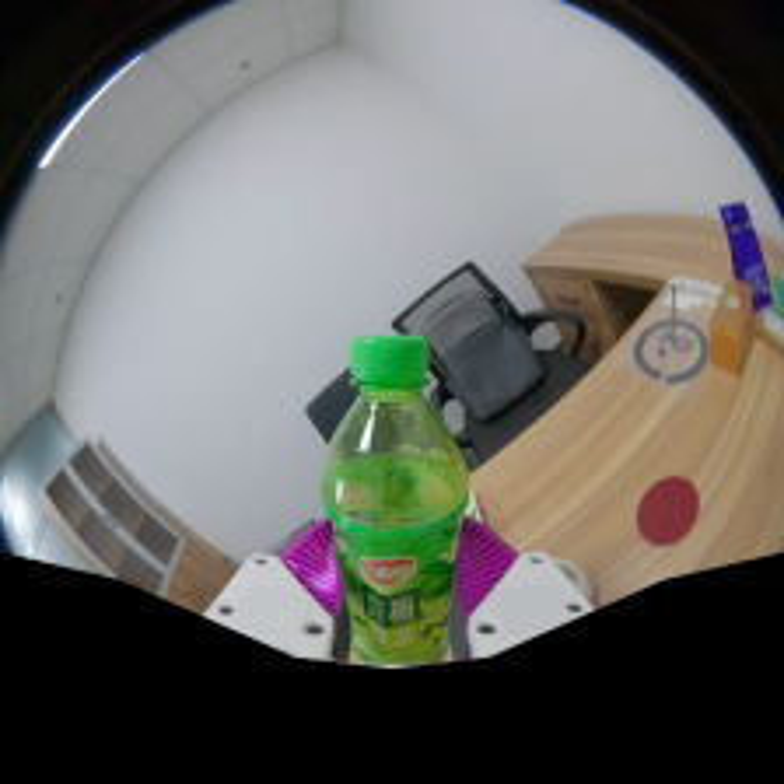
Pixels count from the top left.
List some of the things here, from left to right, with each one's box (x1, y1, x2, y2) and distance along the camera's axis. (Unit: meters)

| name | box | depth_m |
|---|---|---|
| black office chair | [304, 371, 357, 441] | 1.323 |
| black office chair | [392, 262, 588, 462] | 1.004 |
| wooden cabinet | [525, 262, 654, 364] | 0.770 |

